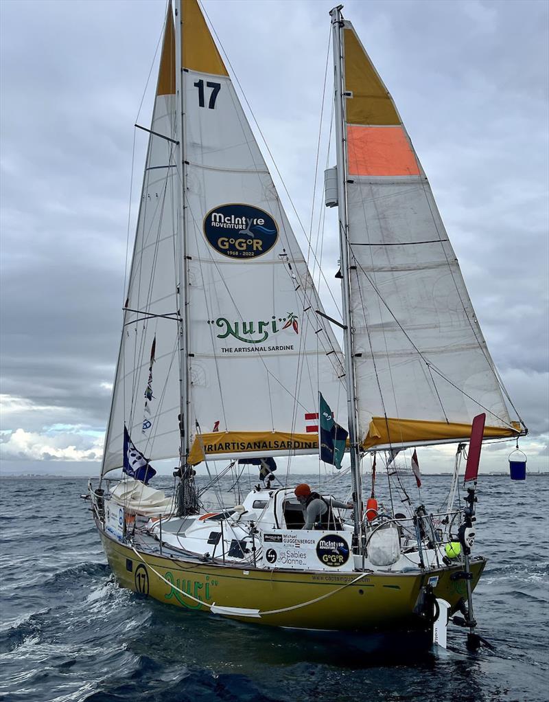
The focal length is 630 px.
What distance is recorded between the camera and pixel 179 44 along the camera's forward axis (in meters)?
16.6

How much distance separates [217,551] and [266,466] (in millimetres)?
4212

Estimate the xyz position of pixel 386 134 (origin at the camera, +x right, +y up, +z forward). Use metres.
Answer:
(2.04, 3.97, 11.49)

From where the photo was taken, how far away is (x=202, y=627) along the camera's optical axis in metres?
10.7

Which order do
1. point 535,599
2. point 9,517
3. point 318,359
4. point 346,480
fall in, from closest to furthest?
point 535,599 → point 318,359 → point 9,517 → point 346,480

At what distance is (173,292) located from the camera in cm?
1708

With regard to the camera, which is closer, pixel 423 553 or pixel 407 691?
pixel 407 691

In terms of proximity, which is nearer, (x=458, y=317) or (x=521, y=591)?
(x=458, y=317)

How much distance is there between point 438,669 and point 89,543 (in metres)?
16.9

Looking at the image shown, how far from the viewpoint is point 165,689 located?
27.6 ft

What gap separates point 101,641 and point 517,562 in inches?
458

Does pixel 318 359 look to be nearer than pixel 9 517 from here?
Yes

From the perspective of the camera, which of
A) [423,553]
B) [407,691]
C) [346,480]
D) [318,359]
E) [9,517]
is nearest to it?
[407,691]

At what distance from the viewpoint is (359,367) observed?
10.6 m

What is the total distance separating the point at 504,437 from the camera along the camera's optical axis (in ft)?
34.2

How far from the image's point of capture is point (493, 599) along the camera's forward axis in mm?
13273

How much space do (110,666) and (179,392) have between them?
780 cm

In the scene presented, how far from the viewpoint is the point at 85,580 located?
15844 millimetres

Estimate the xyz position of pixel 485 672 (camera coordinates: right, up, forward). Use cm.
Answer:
(297, -452, 883)

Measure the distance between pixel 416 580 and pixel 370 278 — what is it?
4.94 m

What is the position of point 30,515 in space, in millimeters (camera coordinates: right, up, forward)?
(-13533, -9117, 34781)

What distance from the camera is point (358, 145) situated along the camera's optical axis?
11.2 metres

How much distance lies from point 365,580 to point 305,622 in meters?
1.41
